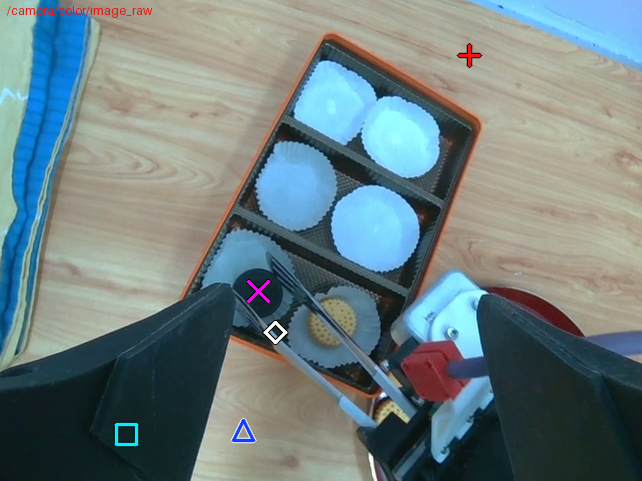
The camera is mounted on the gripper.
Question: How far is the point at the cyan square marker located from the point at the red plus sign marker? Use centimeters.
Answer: 58.8

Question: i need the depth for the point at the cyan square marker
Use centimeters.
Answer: 8.6

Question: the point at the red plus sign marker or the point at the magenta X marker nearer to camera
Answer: point at the magenta X marker

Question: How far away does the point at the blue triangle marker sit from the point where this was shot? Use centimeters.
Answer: 41.4

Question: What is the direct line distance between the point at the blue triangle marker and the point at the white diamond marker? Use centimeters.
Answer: 9.7

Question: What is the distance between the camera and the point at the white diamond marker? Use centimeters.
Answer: 42.2

